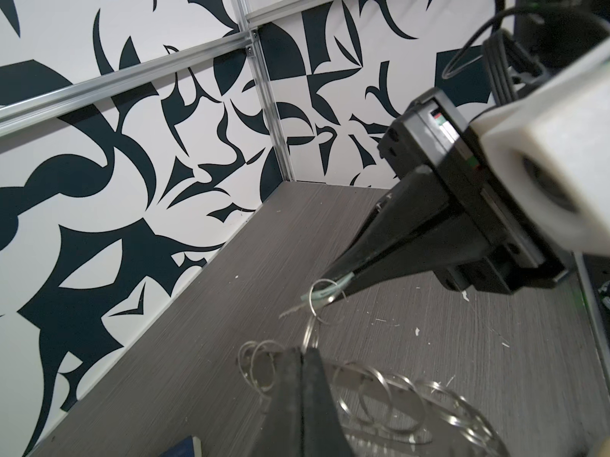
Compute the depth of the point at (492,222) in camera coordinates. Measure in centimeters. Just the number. 11
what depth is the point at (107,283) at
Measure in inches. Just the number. 20
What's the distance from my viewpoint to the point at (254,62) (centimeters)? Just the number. 73
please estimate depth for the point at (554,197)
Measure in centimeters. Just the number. 6
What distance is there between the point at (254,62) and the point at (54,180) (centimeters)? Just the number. 57
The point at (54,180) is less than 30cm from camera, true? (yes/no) No
